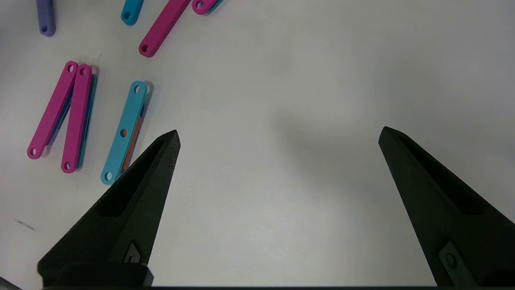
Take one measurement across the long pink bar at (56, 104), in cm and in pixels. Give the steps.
Actual size ≈ 13.0 cm
Opposite edges: (32, 158), (75, 62)
Apparent size = √((75 - 32)² + (158 - 62)²) = 105 px
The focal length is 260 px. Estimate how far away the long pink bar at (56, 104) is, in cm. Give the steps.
Distance from the camera = focal length × actual size / apparent size = 260 × 13.0 / 105 = 32.2 cm
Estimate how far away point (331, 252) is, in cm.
23.1
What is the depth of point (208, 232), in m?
0.26
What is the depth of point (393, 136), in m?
0.11
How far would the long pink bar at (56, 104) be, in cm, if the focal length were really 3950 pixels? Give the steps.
Distance from the camera = focal length × actual size / apparent size = 3950 × 13.0 / 105 = 489.0 cm
